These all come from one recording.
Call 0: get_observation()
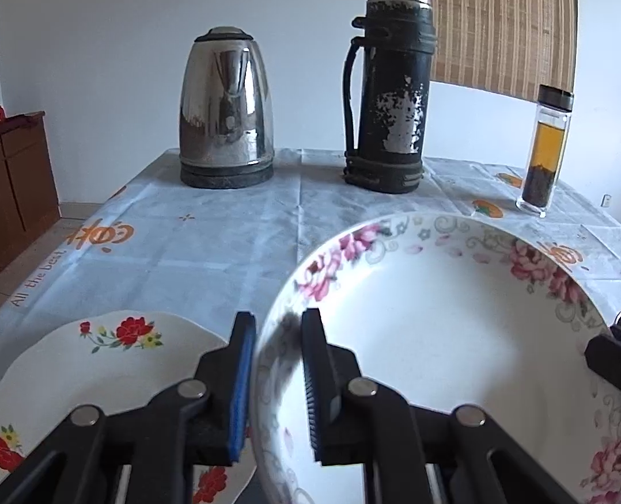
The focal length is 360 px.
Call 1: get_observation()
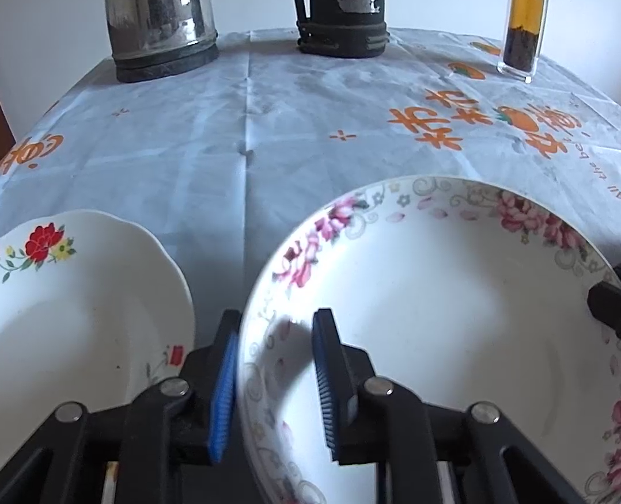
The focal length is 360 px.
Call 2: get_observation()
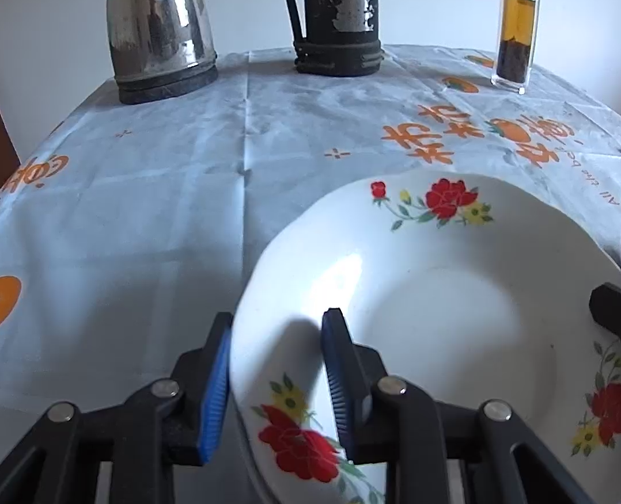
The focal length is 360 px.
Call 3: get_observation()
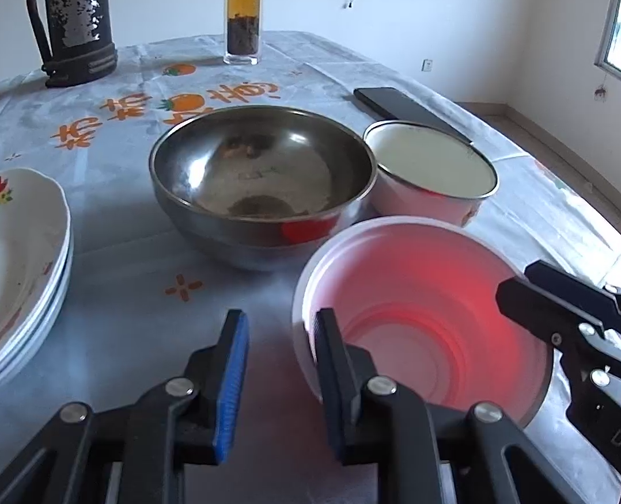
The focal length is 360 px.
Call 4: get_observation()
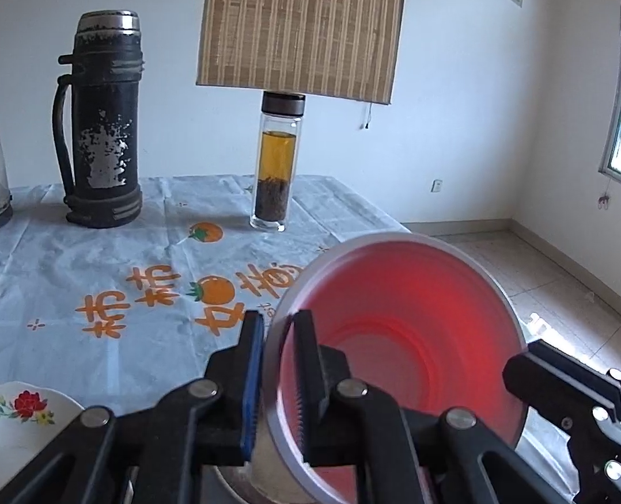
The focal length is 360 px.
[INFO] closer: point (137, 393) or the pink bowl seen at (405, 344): pink bowl seen at (405, 344)
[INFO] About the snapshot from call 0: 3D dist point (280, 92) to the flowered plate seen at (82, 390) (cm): 173
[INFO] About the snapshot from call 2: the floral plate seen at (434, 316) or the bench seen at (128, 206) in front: floral plate
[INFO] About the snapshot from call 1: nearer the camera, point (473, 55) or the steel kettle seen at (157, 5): steel kettle seen at (157, 5)
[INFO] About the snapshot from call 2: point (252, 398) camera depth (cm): 10
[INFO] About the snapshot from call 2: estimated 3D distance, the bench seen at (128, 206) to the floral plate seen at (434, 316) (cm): 22
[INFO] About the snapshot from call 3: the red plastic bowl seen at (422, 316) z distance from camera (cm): 17
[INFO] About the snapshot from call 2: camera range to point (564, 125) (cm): 36
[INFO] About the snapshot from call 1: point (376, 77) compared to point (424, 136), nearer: point (424, 136)
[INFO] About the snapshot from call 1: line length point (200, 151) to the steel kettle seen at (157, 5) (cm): 27
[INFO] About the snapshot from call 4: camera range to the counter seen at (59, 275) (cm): 36
